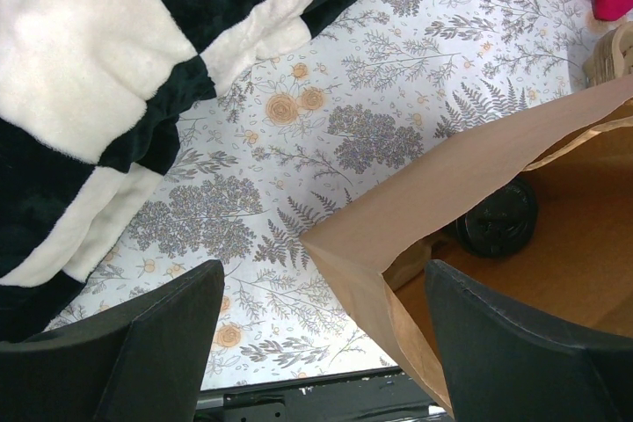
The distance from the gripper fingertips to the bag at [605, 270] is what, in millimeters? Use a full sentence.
The distance from the fingertips to the bag at [605, 270] is 215 millimeters.
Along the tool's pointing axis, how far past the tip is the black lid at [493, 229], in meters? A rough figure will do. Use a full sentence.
The fingertips would draw even with the black lid at [493, 229] after a forward move of 0.14 meters.
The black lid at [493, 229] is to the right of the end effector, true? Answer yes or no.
yes
